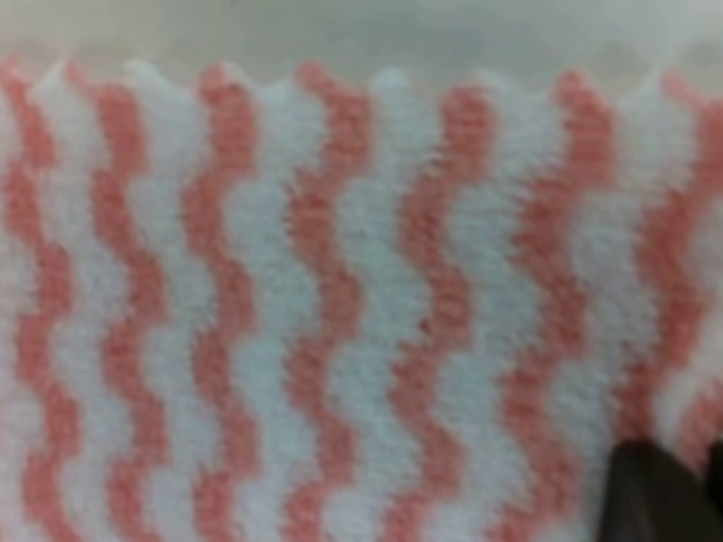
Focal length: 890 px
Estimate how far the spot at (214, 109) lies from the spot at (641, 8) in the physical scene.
2.2 inches
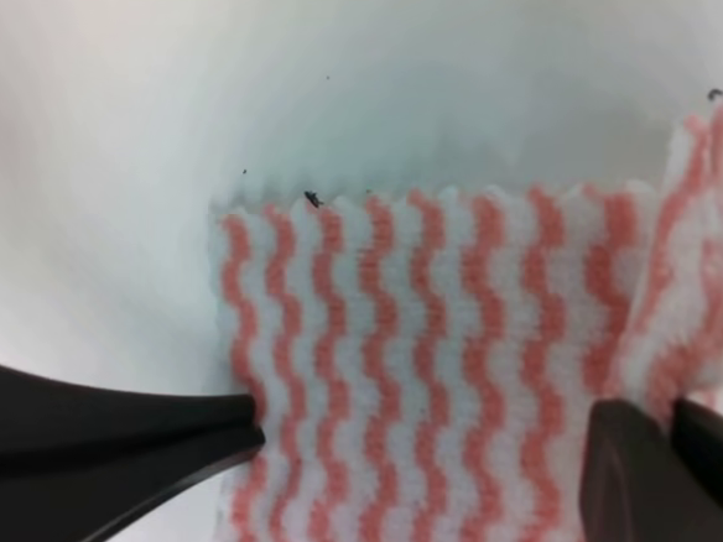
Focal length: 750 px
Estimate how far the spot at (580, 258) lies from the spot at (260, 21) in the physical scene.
4.7 inches
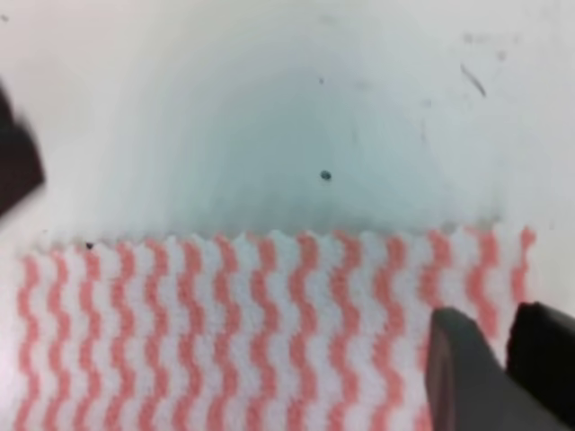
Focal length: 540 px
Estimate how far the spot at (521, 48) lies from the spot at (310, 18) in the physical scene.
2.9 inches
